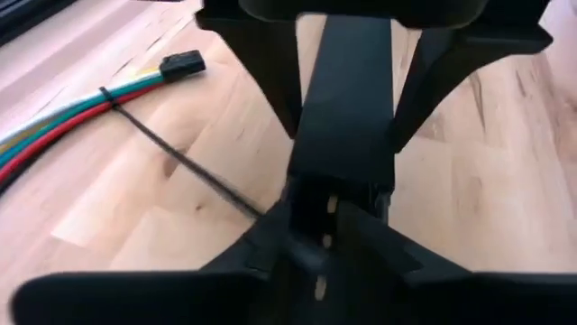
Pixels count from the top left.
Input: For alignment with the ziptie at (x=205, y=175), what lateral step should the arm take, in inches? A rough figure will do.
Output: left 3 inches
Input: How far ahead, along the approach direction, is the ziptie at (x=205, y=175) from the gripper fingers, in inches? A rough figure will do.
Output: 3 inches
